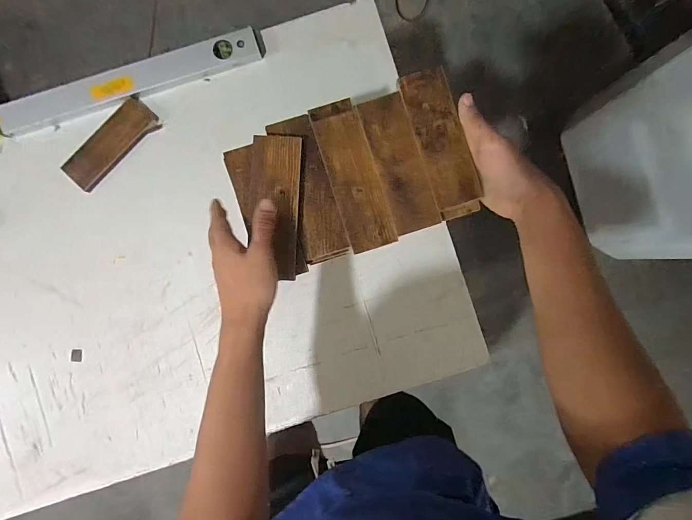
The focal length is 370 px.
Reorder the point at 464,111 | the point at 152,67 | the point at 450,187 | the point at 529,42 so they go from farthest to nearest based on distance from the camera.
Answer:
1. the point at 529,42
2. the point at 152,67
3. the point at 450,187
4. the point at 464,111

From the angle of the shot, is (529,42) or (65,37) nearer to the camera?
(529,42)

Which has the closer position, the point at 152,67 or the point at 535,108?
the point at 152,67

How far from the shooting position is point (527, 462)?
1.433m

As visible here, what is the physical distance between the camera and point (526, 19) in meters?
1.400

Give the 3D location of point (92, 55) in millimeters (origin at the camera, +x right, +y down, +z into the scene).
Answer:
(-1128, -911, 1628)

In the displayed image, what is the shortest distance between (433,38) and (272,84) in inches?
45.22

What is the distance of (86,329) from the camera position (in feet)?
2.183

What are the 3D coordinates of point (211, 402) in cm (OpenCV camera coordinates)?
(-13.2, 14.0, 35.8)

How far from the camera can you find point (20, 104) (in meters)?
0.641

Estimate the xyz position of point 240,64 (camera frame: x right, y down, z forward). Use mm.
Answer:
(-187, -347, 649)

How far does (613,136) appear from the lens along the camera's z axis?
1.145 m

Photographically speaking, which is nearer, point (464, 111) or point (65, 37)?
point (464, 111)

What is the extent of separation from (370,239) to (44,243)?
23.93 inches

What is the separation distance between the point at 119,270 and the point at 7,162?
0.922 feet

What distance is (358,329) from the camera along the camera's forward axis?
2.179 ft

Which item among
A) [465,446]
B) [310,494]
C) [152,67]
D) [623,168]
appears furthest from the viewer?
[465,446]

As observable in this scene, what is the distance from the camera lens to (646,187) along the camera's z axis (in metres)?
1.080

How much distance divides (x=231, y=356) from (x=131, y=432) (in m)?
0.454

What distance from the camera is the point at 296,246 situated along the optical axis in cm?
45.8

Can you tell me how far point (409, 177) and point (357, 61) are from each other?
1.034 ft

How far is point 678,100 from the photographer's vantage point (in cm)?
91.1

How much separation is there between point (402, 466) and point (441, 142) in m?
0.448
